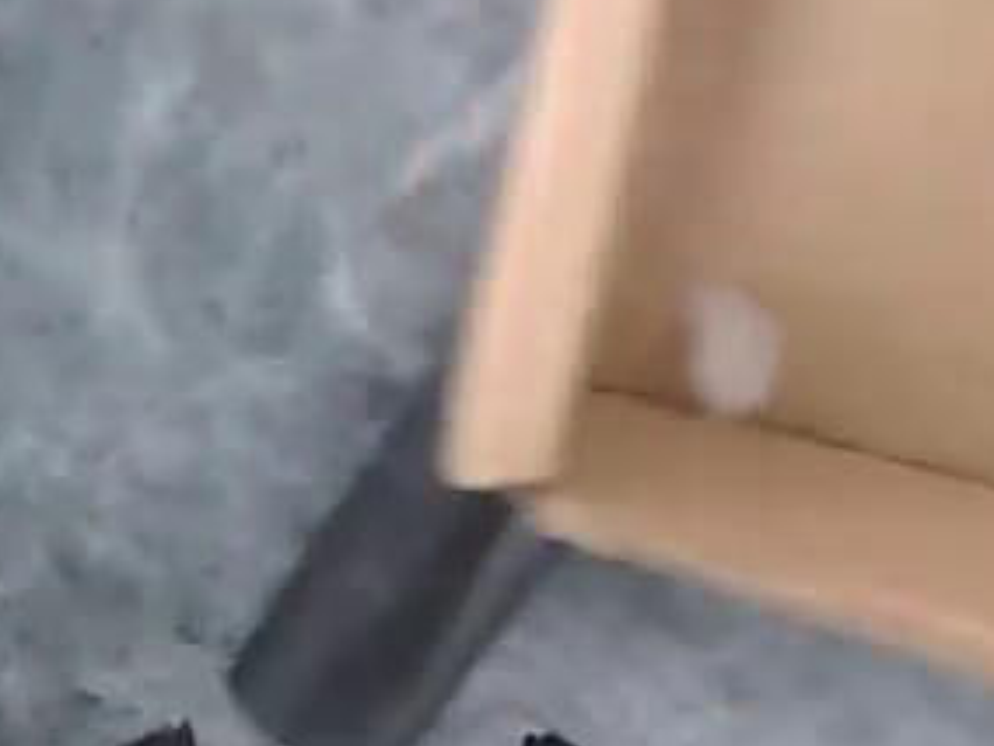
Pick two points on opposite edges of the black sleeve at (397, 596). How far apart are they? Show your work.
Actual span ≈ 1.9 cm
Edge pixels: (316, 530), (476, 661)
Apparent span = √((476 - 316)² + (661 - 530)²) = 207 px
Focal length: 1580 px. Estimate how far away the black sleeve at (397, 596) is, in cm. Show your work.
Distance from the camera = focal length · actual span / apparent span = 1580 · 1.9 / 207 = 14.5 cm
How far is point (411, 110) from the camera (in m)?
0.142
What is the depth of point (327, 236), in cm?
14.6
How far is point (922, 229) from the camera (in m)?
0.138
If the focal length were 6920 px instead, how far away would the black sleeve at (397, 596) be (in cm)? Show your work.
Distance from the camera = focal length · actual span / apparent span = 6920 · 1.9 / 207 = 63.5 cm
